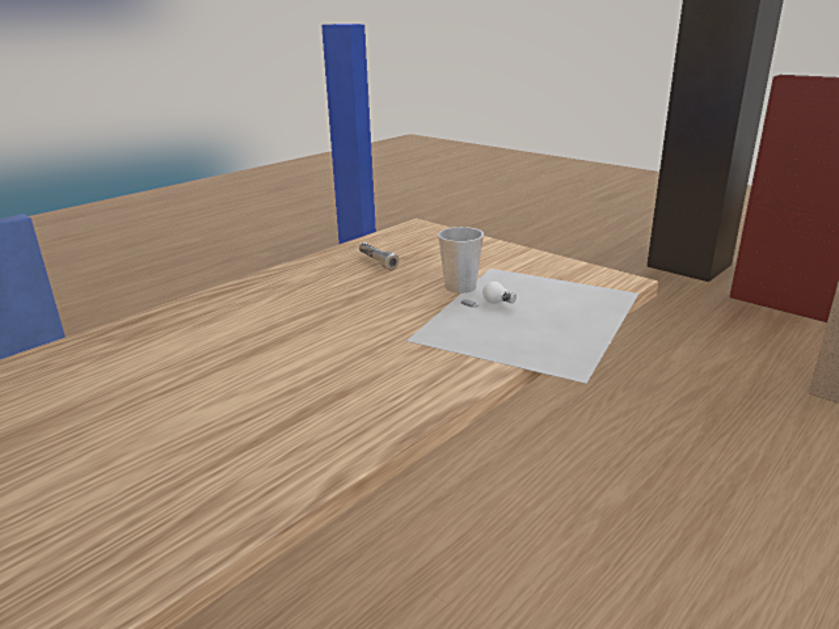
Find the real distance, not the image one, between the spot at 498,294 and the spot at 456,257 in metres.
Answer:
0.090
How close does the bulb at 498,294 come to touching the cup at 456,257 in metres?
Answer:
0.035
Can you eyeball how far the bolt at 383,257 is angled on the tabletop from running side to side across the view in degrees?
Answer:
55
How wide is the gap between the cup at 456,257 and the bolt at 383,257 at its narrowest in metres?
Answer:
0.109
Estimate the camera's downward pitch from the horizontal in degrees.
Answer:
26
